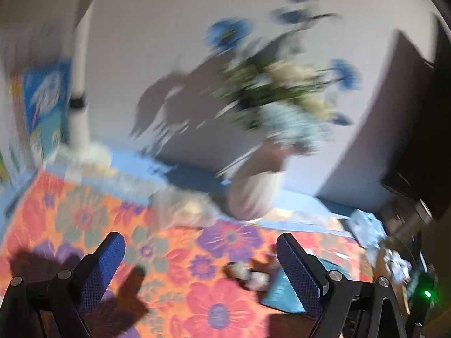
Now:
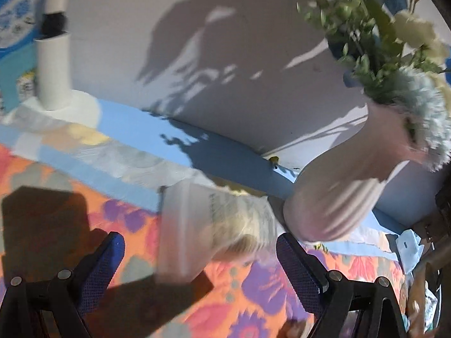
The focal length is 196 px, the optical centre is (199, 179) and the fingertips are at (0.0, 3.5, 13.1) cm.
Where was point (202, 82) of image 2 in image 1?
[170, 133]
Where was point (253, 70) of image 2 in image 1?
[198, 122]
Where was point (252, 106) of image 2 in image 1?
[202, 143]
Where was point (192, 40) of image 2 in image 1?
[160, 109]
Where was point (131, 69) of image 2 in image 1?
[126, 128]
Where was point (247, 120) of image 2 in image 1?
[201, 153]
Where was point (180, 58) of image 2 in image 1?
[155, 120]
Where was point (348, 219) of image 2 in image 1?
[256, 200]
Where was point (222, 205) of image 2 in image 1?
[182, 198]
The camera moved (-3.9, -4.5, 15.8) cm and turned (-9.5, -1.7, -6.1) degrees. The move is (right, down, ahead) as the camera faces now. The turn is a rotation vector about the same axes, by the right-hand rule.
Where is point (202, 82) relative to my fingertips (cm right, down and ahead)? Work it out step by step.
Match in image 1: (170, 133)
Lens distortion: too large to triangulate
Estimated depth ≈ 22.7 cm
Right of the camera ≈ 0.4 cm
Down from the camera ≈ -12.3 cm
From the fingertips = (right, down, depth) - fingertips = (0.4, -12.3, 22.7) - (0.0, 3.5, 13.1) = (0.4, -15.8, 9.6) cm
Between the fingers? no
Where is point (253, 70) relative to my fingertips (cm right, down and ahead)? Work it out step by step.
Match in image 1: (198, 122)
Lens distortion: too large to triangulate
Estimated depth ≈ 20.2 cm
Right of the camera ≈ 6.5 cm
Down from the camera ≈ -13.1 cm
From the fingertips = (right, down, depth) - fingertips = (6.5, -13.1, 20.2) - (0.0, 3.5, 13.1) = (6.5, -16.6, 7.1) cm
Between the fingers? no
